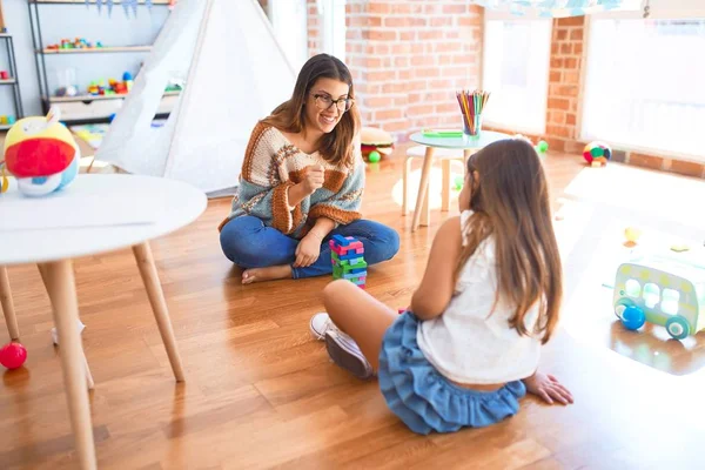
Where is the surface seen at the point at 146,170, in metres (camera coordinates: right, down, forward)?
(-0.86, -0.27, 2.80)

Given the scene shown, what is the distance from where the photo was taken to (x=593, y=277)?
1.93 meters

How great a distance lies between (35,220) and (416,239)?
1461 millimetres

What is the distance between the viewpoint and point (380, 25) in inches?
149

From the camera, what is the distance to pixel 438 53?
161 inches

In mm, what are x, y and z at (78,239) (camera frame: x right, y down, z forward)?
(-373, 6, 911)

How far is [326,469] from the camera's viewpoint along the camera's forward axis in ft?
3.54

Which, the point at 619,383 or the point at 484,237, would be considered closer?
the point at 484,237

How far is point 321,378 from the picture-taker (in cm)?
137

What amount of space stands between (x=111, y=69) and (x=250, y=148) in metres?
3.61

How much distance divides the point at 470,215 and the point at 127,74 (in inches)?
173

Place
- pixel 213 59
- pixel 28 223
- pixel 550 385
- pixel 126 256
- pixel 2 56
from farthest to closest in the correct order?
pixel 2 56
pixel 213 59
pixel 126 256
pixel 550 385
pixel 28 223

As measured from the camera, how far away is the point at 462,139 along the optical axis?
7.33 feet

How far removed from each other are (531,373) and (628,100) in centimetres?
271

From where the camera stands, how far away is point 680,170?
10.5ft

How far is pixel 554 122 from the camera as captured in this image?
12.7 feet

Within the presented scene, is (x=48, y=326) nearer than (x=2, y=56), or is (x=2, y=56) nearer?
(x=48, y=326)

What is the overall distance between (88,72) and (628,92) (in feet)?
12.1

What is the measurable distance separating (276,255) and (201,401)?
2.18 feet

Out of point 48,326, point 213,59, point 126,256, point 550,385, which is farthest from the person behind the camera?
point 213,59

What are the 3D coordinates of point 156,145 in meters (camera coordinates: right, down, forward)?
(-0.83, -0.38, 2.84)

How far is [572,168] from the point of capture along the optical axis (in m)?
3.36

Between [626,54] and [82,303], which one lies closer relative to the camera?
[82,303]
